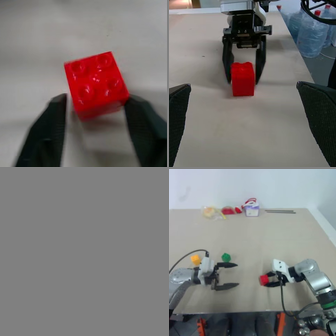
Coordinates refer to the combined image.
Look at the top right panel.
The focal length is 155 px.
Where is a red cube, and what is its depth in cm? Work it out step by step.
Location: (242, 78)
Endpoints: (242, 63), (243, 96)
Size in the image = √((243 − 242)² + (96 − 63)²) = 33 px
True size ≈ 4.9 cm
Distance from the camera = focal length × true size / size in the image = 155 × 4.9 / 33 = 23.0 cm
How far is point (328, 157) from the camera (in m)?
0.070
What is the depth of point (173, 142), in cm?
7.2
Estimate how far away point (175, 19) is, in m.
0.619
